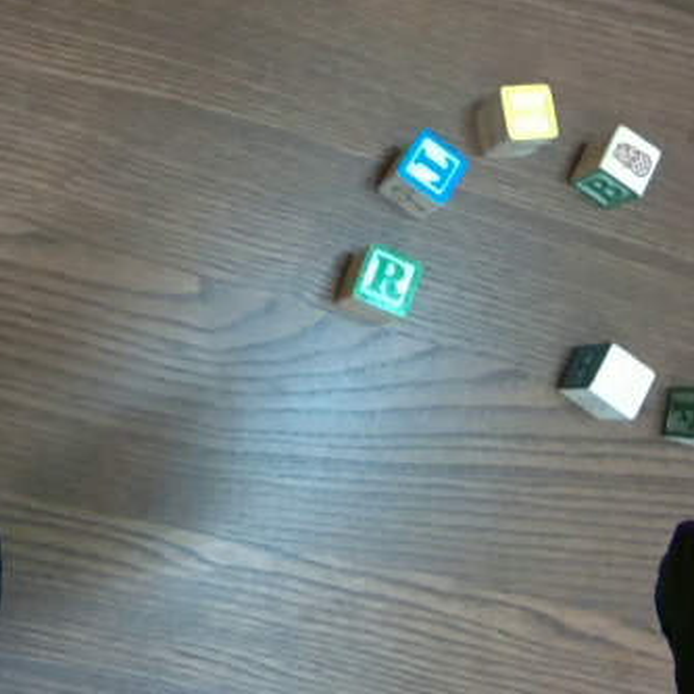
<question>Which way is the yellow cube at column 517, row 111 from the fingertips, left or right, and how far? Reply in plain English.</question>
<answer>About 11.7 centimetres right.</answer>
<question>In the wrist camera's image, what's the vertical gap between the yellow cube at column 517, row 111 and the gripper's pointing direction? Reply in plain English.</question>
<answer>Moving 1.4 centimetres up aligns it.</answer>
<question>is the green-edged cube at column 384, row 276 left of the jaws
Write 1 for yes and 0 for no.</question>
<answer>0</answer>
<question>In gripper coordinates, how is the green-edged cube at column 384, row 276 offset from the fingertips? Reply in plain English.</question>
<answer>Move 4.2 centimetres right, 5.5 centimetres down and 23.8 centimetres forward.</answer>
